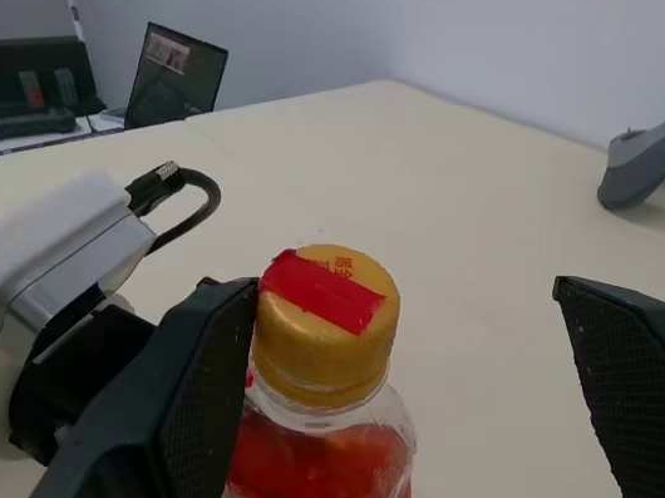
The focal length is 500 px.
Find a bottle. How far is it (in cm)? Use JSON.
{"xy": [321, 462], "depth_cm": 11.0}
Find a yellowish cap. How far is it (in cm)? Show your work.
Position in the image: (321, 365)
Edges: (258, 316), (394, 336)
Size in the image = sqrt((394 - 258)**2 + (336 - 316)**2) = 137 px
True size ~ 2.9 cm
Depth = focal length * true size / size in the image = 500 * 2.9 / 137 = 10.6 cm
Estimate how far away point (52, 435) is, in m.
0.15
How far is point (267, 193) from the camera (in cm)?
51.7
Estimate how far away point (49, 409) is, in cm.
14.5
